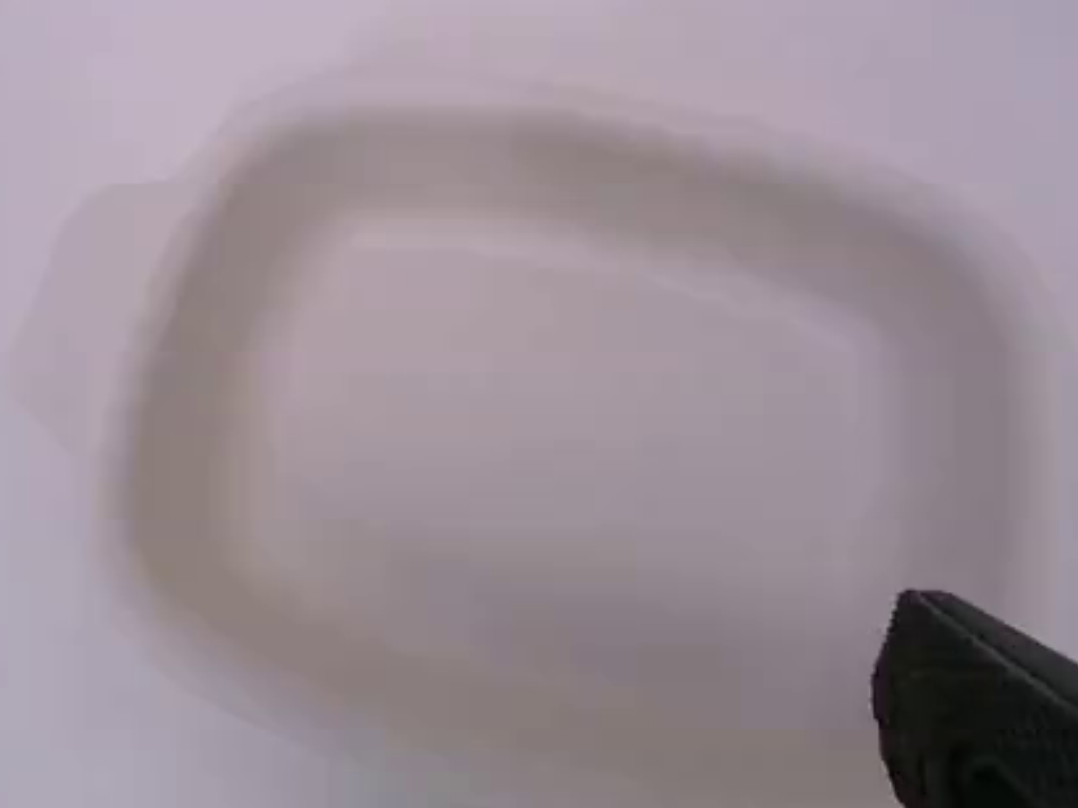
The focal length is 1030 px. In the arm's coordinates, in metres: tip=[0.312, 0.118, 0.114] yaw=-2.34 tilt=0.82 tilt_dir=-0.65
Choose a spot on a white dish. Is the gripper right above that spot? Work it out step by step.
White dish: at (562, 423)
Where the gripper would land: (480, 661)
Offset right in the image ≈ 0.021 m
Offset up in the image ≈ 0.054 m
Image right, in the arm's axes = (cos(yaw), sin(yaw)) = (cos(-2.34), sin(-2.34)) = (-0.696, -0.718)
Image up, in the arm's axes = (-sin(yaw), cos(yaw)) = (0.718, -0.696)
Move = offset right × image right + offset up × image up = 0.021 × (-0.696, -0.718) + 0.054 × (0.718, -0.696) = (0.024, -0.053) m
Goal = tip + move = (0.312, 0.118) + (0.024, -0.053) = (0.336, 0.065) m
Distance to move = √(0.024² + (-0.053)²) = 0.058 m
Lined up (within 0.02 m)? 0.058 ≥ 0.02, so no
